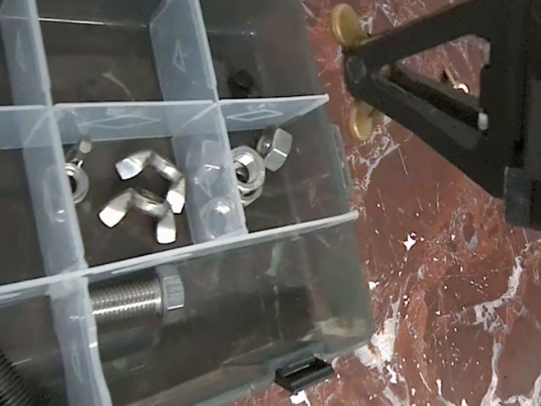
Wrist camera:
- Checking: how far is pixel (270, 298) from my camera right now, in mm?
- 334 millimetres
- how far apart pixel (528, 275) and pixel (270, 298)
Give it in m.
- 0.274 metres
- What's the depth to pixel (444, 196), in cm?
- 43.8 centimetres
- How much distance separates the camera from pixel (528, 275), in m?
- 0.476 metres
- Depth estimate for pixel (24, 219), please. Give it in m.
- 0.274 metres
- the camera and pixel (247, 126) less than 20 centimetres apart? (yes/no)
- No
